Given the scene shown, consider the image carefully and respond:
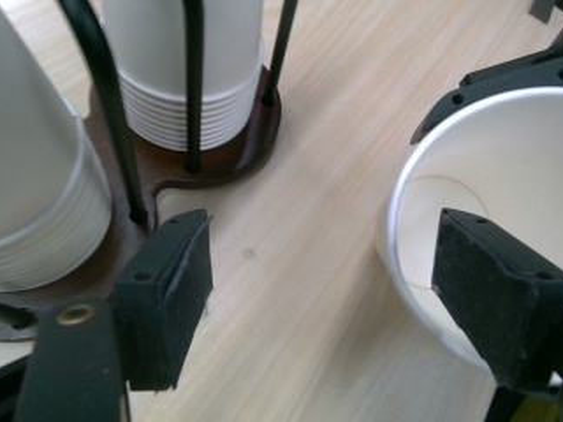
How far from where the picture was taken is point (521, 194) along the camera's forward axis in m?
0.150

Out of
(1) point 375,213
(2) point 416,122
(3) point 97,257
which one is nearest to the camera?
(3) point 97,257

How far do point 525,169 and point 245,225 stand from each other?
132 millimetres

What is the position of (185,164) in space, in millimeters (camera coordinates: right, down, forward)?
(-49, -24, 198)

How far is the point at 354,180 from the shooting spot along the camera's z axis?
23.6 cm

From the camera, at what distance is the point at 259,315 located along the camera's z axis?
0.631ft

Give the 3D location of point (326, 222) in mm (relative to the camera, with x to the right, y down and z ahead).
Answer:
(26, 7, 220)

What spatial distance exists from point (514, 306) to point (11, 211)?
0.135m

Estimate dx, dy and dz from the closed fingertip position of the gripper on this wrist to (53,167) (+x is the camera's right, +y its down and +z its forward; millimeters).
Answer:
(-84, -21, 9)

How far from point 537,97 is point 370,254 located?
132mm

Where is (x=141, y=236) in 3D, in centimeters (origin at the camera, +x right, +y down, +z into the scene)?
(-6.7, 1.2, 18.4)

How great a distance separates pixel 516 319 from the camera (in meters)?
0.067

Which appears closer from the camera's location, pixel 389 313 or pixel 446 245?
pixel 446 245

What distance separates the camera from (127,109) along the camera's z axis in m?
0.188

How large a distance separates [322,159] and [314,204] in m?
0.033

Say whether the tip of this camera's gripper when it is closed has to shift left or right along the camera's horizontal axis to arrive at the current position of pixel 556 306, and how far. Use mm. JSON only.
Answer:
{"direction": "right", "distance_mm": 36}

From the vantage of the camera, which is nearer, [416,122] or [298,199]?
[298,199]

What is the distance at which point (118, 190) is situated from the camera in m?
0.189

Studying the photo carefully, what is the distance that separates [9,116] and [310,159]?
0.162m

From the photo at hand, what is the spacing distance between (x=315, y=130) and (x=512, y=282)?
0.189m

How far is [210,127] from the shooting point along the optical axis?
191 millimetres

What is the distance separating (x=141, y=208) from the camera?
0.175 meters

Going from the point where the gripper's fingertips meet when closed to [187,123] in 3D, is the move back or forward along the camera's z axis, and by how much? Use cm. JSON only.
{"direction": "forward", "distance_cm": 5.3}

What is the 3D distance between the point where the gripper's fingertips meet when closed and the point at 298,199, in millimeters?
110

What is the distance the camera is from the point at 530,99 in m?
0.101

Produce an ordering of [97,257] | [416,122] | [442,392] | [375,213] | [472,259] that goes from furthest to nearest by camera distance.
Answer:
[416,122] → [375,213] → [442,392] → [97,257] → [472,259]

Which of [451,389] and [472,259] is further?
[451,389]
